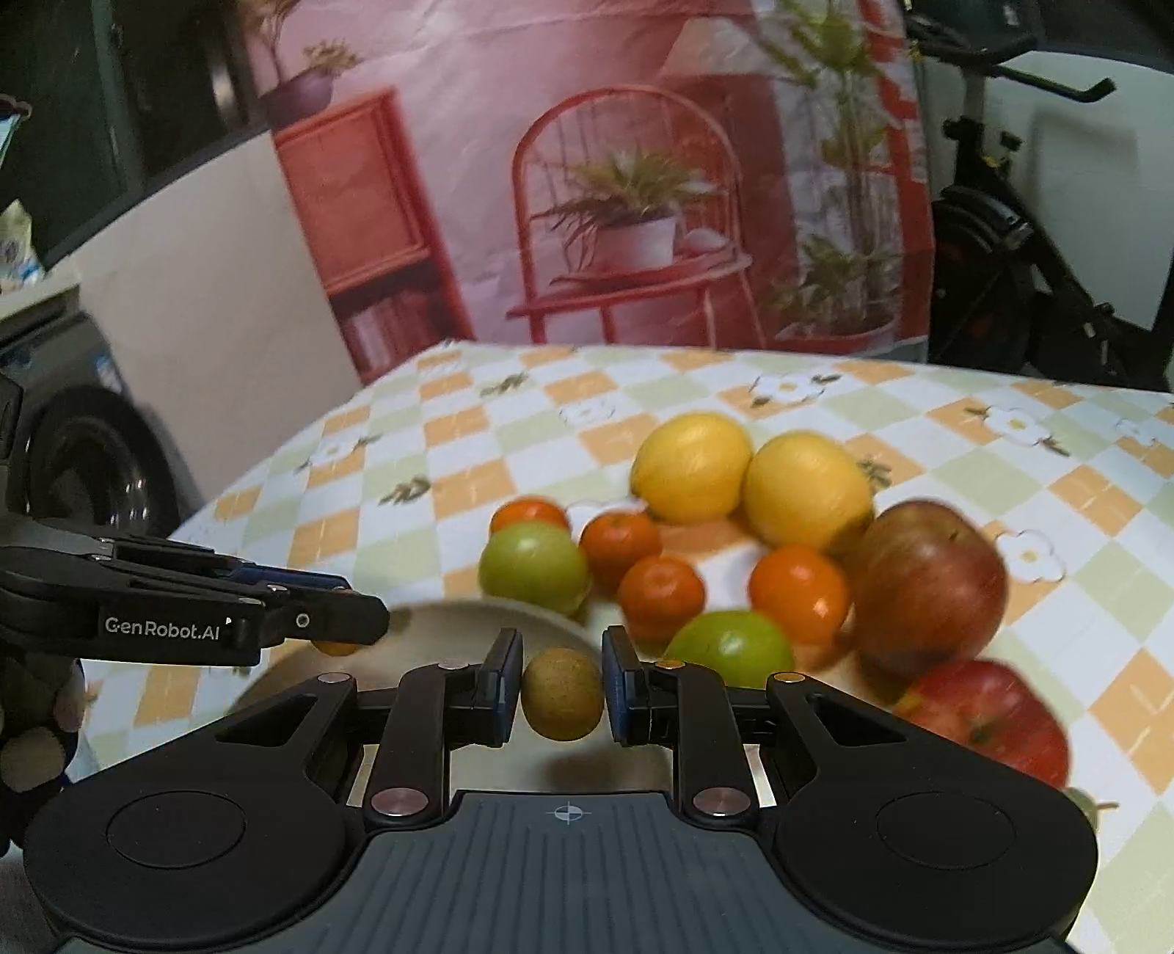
> Cutting a strip off one side of this photo to lose the green fruit at (532, 561) but keep the red apple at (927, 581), which side should I cut, right or left?
Left.
> Would the lens need a shorter focus distance for the green fruit at (532, 561) than for the red apple?
No.
> Someone sees this photo reflected in a mirror. Which half, right or left, should they look at to find the red apple?
Left.
> Dragging both straight at the camera, does the green fruit at (532, 561) reach it before the red apple?
No.
